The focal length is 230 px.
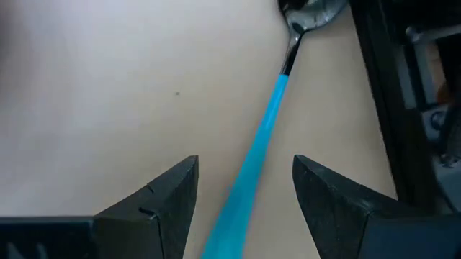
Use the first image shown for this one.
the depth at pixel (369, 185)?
About 0.15 metres.

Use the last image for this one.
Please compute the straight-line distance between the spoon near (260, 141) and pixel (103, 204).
About 0.09 metres.

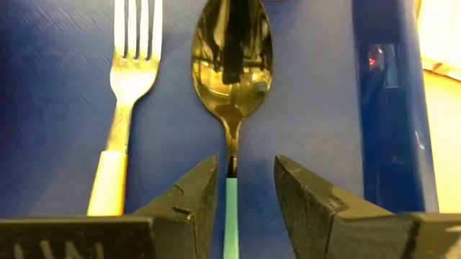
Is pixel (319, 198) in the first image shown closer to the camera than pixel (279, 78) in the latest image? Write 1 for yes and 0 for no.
1

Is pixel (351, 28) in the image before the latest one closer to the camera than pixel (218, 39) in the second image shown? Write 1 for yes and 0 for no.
0

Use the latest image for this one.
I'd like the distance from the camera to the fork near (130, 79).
About 0.12 metres.

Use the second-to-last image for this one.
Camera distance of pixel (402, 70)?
About 0.13 metres.

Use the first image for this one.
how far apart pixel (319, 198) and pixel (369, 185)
About 0.08 metres.

